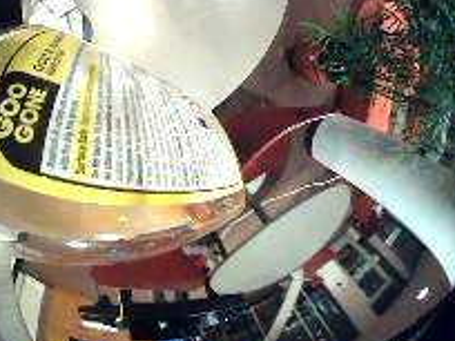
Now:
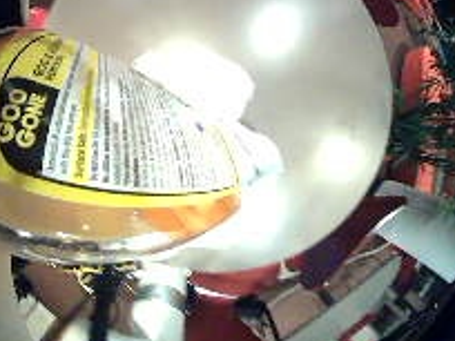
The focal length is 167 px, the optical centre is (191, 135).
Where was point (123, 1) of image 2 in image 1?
out of view
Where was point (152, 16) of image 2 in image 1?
out of view
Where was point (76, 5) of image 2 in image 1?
out of view
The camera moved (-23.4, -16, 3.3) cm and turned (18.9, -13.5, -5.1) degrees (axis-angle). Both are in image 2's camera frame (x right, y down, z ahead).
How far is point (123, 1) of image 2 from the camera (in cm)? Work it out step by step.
Match in image 1: out of view, so can't triangulate
Depth by eye ≈ 27.6 cm
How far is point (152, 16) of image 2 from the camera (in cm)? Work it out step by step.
Match in image 1: out of view, so can't triangulate
Depth by eye ≈ 27.6 cm
